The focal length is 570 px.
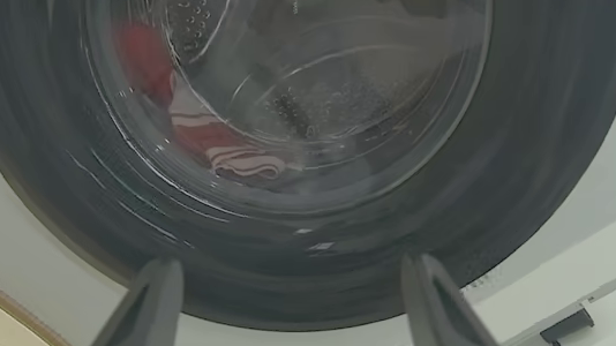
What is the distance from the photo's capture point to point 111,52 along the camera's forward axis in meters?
0.449

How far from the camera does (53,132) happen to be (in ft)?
1.363

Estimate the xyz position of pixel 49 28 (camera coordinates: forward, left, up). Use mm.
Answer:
(410, 188, 105)

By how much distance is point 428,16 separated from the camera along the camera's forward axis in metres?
0.417

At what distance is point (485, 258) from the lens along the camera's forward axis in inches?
16.76

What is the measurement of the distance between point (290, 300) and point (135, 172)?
6.53 inches

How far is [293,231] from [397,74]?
0.154m

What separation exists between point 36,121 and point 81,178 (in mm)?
52

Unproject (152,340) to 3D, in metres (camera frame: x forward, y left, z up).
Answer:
(0.091, 0.026, -0.028)

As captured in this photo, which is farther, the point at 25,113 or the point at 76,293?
the point at 76,293

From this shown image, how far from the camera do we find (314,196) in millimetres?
475

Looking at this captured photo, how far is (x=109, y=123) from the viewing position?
0.456m

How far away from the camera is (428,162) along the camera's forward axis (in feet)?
1.462

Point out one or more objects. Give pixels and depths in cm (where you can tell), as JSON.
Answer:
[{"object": "clothes", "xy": [202, 127]}, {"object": "door", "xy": [580, 1], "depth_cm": 36.0}]

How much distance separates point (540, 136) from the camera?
401 mm

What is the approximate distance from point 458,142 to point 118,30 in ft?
0.904

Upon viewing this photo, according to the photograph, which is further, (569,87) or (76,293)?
(76,293)
